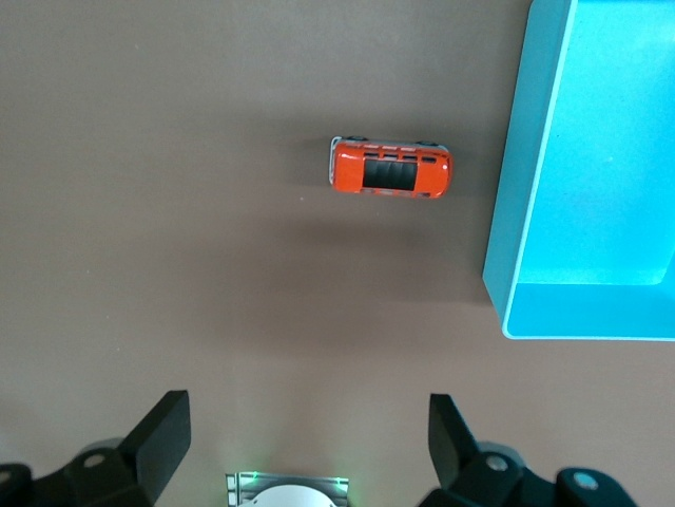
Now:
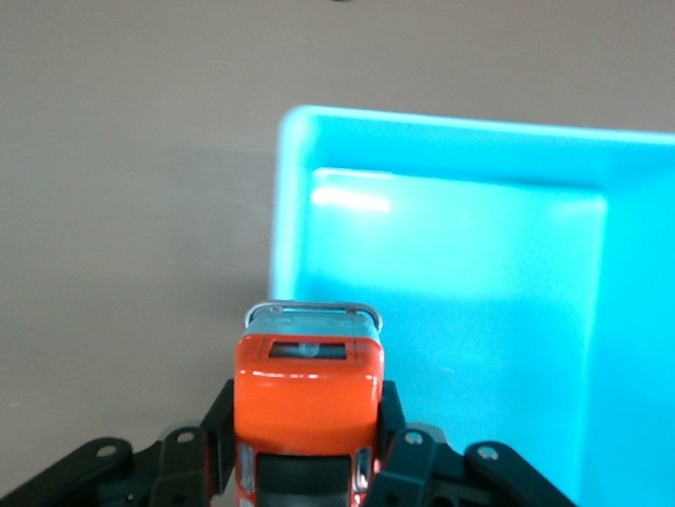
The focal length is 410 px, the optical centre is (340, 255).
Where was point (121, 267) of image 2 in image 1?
[372, 95]
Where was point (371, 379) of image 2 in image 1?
moved
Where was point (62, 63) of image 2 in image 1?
out of view
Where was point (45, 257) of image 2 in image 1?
[315, 90]
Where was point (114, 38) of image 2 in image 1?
out of view
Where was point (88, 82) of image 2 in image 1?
out of view
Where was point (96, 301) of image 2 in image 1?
[354, 122]
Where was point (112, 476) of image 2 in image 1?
on the gripper
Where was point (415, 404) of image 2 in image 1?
[578, 183]
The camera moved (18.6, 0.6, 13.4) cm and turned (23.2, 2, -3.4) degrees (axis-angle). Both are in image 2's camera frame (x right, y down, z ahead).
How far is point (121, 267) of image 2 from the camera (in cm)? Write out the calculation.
Same point in image 1: (372, 95)
Lens distortion: small
With the camera's turn undone = (372, 95) rotated by (-23.2, -2, 3.4) degrees = (360, 270)
Shift in x = 360 − 121 = 239 px
Pixels from centre = 360 − 340 = 20 px
Depth = (focal length × move right − pixels from centre × move ahead) ÷ shift = (410 × 18.6 − 20 × 13.4) ÷ 239 = (7626 − 268) ÷ 239 = 7358 ÷ 239 = 30.8 cm
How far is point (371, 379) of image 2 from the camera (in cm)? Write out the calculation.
Same point in image 1: it moved, so can't triangulate
Depth by eye ≈ 11.9 cm
